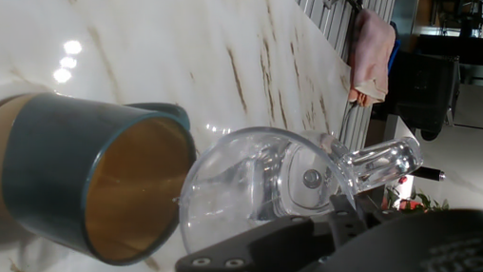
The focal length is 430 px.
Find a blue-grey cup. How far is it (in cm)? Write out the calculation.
Location: (80, 162)
Endpoints: (58, 241), (96, 102)
Apparent span = √((96 - 58)² + (241 - 102)²) = 144 px
Physical span ≈ 7.4 cm
Distance from the camera = focal length × physical span / apparent span = 430 × 7.4 / 144 = 22.1 cm
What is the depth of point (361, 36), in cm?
84.2
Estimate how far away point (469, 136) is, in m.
3.105
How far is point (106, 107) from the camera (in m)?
0.234
